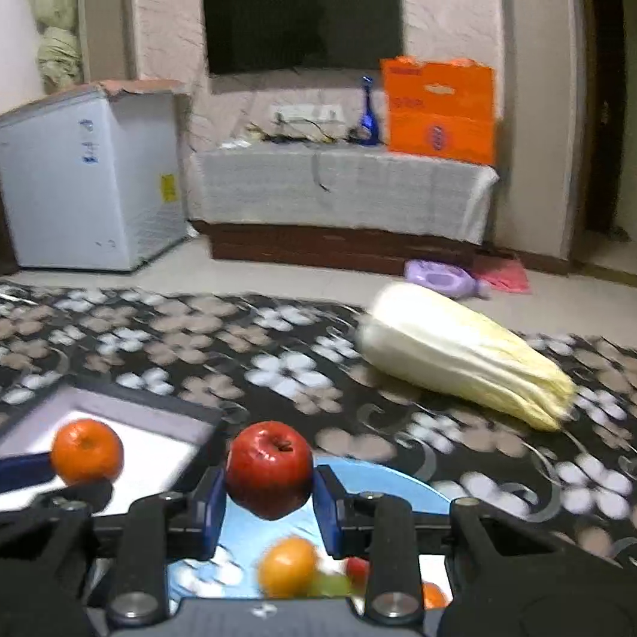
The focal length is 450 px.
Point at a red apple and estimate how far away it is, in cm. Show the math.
Position in the image: (270, 460)
Edge pixels: (265, 518), (273, 421)
Apparent size = sqrt((273 - 265)^2 + (518 - 421)^2) = 97 px
Actual size ≈ 3.1 cm
Distance from the camera = focal length * actual size / apparent size = 450 * 3.1 / 97 = 14.4 cm
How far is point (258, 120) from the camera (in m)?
1.96
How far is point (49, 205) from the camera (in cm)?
186.7
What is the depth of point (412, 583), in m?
0.06
